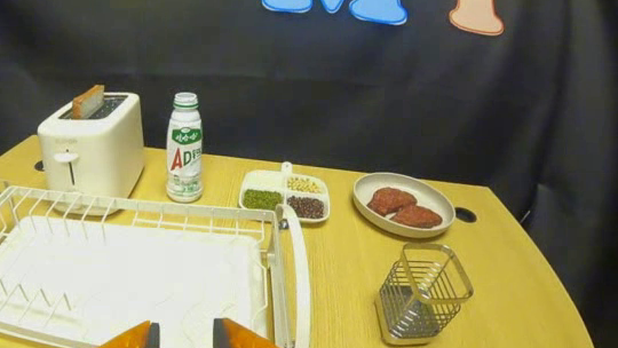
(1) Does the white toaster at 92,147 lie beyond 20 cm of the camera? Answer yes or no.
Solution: yes
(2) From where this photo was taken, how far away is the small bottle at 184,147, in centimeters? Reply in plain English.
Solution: The small bottle at 184,147 is at a depth of 54.1 cm.
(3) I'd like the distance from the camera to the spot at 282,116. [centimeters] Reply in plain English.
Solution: From where the picture was taken, the spot at 282,116 is about 88.9 cm away.
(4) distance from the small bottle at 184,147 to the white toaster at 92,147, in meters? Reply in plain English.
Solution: The vector from the small bottle at 184,147 to the white toaster at 92,147 has a length of 0.143 m.
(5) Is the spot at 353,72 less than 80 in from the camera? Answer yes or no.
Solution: yes
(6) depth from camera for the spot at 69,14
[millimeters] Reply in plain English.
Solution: The depth of the spot at 69,14 is 690 mm.
